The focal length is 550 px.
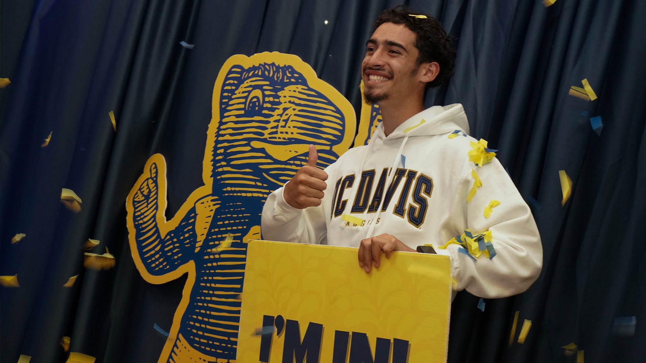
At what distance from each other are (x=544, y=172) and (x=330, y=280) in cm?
74

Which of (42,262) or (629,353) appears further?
(42,262)

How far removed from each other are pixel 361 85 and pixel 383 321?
0.99 m

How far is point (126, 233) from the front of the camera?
203 cm

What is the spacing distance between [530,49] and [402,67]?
39cm

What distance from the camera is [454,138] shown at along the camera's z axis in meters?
1.41

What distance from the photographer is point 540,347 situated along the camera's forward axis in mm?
1485

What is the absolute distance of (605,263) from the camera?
146cm

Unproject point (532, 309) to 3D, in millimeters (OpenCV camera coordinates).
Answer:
(559, 343, 1478)

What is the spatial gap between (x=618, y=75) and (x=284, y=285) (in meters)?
1.10

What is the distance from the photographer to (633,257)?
1.41 meters

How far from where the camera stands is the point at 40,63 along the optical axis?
2.16 meters

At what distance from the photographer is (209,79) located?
6.81 feet

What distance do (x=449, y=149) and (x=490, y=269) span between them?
0.35 m

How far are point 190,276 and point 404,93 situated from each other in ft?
3.13

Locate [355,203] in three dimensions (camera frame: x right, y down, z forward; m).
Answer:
(0.09, 0.06, 1.46)

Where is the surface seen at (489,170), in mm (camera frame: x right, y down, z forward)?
(395, -26, 1312)

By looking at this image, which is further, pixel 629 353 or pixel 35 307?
pixel 35 307

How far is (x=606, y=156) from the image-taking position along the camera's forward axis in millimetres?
1515

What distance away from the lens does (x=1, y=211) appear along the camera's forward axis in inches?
80.6
